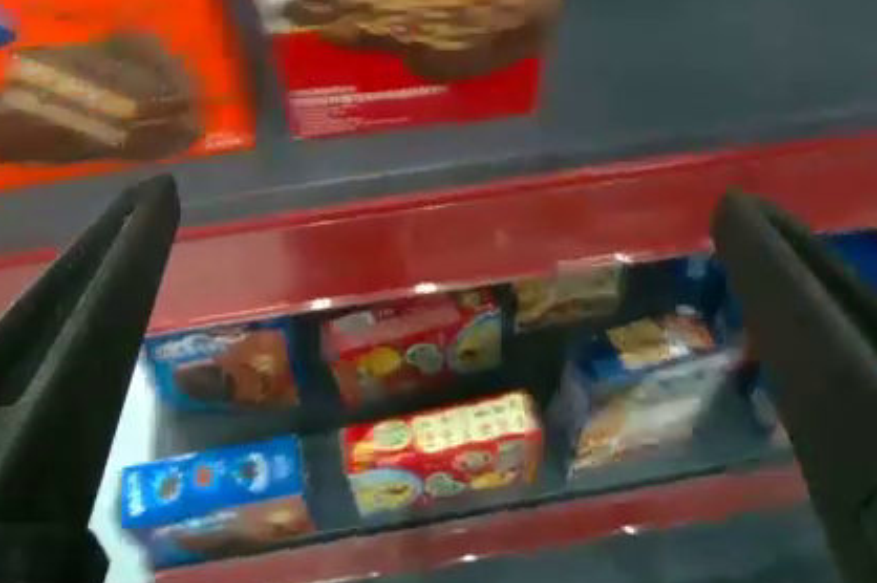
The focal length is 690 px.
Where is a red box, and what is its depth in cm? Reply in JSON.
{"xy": [443, 454], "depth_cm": 49.5}
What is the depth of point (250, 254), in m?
0.25
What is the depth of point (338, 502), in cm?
54.5
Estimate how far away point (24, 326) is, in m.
0.09
